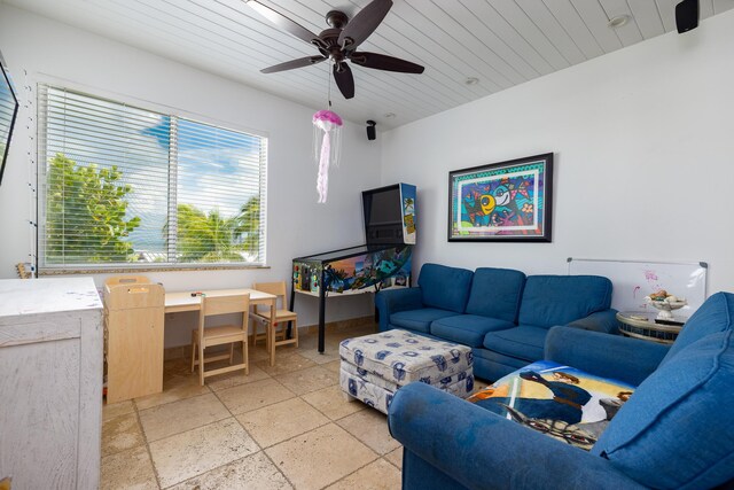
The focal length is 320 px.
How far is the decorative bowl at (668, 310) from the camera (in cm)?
208.8
